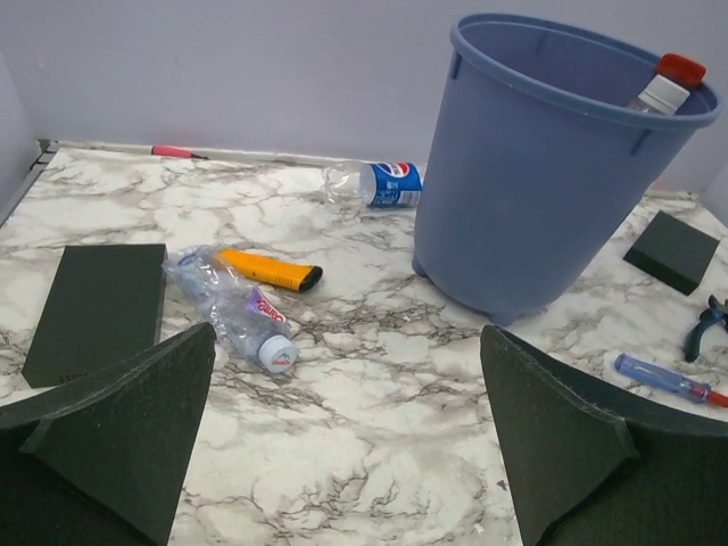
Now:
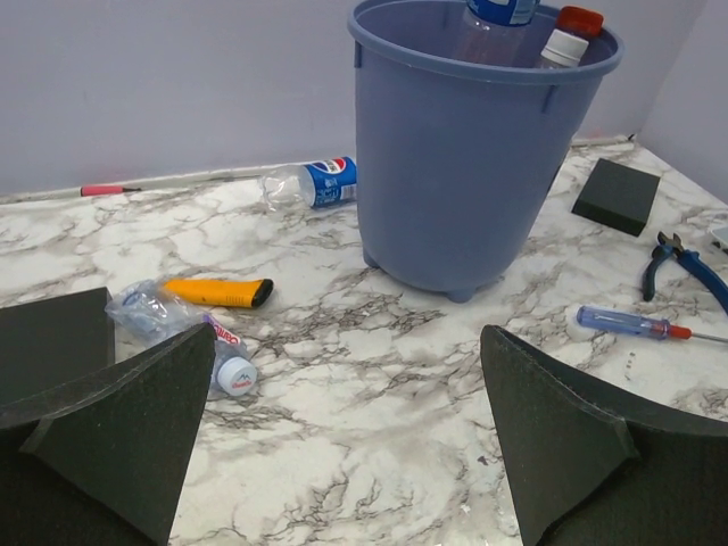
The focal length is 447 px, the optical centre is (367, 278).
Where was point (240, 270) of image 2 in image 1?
[291, 252]
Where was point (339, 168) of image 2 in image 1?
[402, 173]
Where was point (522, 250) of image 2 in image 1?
[570, 287]
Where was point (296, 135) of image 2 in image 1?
[364, 134]
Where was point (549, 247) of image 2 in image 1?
[596, 289]
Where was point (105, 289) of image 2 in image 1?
[164, 246]
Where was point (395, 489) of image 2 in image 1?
[412, 495]
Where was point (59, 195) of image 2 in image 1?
[131, 149]
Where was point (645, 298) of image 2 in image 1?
[687, 358]
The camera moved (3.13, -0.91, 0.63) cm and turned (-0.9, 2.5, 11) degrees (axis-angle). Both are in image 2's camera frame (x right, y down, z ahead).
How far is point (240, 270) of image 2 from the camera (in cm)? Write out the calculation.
In image 1: (291, 252)
Lens distortion: small
Corrected for the turn = (291, 252) rotated by (0.9, -2.5, -11) degrees = (267, 262)
Disparity in x = 267 - 240 = 27 px
Pixels from centre = 267 - 367 = -100 px
Depth = (focal length * move right - pixels from centre * move ahead) / disparity = (447 * 3.13 - (-100) * 0.63) / 27 = (1399.11 - (-63)) / 27 = 1462.11 / 27 = 54.2 cm
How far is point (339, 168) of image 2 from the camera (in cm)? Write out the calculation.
In image 1: (402, 173)
Lens distortion: small
Corrected for the turn = (402, 173) rotated by (0.9, -2.5, -11) degrees = (361, 163)
Disparity in x = 361 - 339 = 22 px
Pixels from centre = 361 - 367 = -6 px
Depth = (focal length * move right - pixels from centre * move ahead) / disparity = (447 * 3.13 - (-6) * 0.63) / 22 = (1399.11 - (-3.78)) / 22 = 1402.89 / 22 = 63.8 cm
